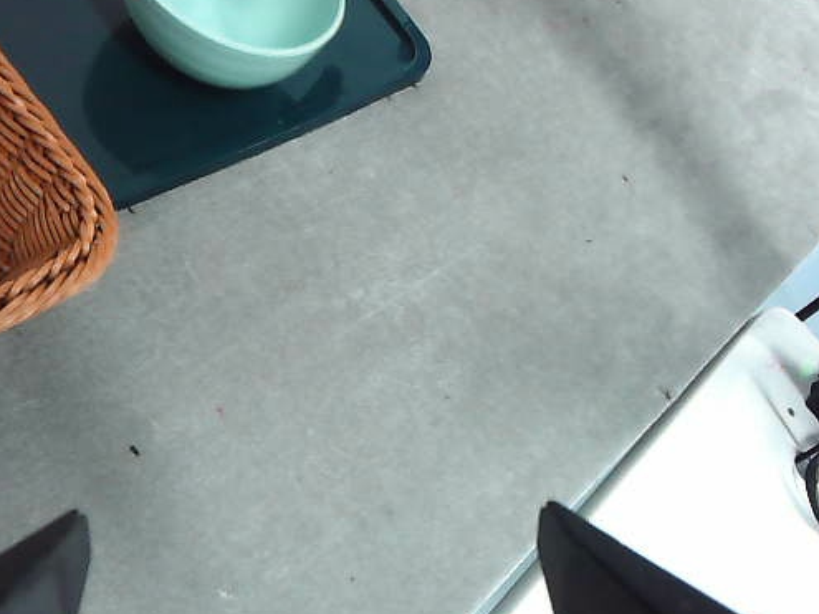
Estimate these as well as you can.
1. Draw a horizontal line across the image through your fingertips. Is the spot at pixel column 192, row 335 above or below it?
The spot at pixel column 192, row 335 appears above the fingertips in the image.
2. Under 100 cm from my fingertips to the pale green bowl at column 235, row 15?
Yes
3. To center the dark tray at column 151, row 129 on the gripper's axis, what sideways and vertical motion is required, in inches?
Go 3.5 in left and 1.6 in up.
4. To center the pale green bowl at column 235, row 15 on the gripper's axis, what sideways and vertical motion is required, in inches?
Move 1.9 in left and 3.9 in up.
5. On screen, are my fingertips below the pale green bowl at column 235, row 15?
Yes.
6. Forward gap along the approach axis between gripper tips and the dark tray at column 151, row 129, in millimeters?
Approx. 304 mm.
